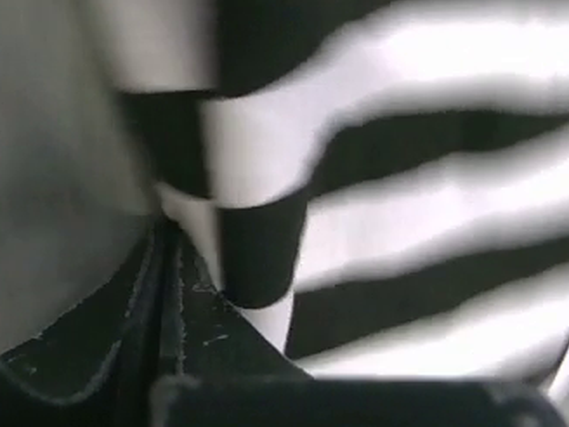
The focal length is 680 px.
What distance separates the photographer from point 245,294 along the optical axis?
16.3cm

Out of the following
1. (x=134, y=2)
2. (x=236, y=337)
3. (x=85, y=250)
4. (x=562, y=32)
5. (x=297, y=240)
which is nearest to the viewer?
(x=236, y=337)

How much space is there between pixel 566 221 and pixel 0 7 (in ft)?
0.668

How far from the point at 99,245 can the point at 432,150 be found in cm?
9.8

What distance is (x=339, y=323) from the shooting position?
0.195 meters

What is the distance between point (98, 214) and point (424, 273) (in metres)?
0.108

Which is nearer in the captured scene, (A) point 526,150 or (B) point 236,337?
(B) point 236,337

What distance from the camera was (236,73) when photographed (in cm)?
13.9

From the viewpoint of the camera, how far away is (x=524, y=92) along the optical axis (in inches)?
8.20

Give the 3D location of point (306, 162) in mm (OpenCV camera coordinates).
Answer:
(5, -12, 162)

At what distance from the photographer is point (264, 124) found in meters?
0.149

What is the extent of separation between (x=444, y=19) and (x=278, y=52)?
5.4 cm

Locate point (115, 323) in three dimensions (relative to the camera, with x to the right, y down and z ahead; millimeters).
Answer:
(-23, 15, 91)

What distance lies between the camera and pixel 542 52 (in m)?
0.207

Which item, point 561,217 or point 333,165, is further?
point 561,217

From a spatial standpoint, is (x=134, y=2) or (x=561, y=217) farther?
(x=561, y=217)

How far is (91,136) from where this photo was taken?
0.433 ft

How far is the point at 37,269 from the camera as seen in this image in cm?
13.6

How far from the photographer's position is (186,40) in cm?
13.0

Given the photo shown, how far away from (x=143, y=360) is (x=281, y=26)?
8.3 cm

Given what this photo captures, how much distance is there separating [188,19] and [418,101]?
0.076 metres

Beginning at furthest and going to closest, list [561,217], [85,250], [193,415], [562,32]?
[561,217] → [562,32] → [85,250] → [193,415]

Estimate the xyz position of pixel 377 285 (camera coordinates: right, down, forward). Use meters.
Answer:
(0.025, 0.020, 0.199)
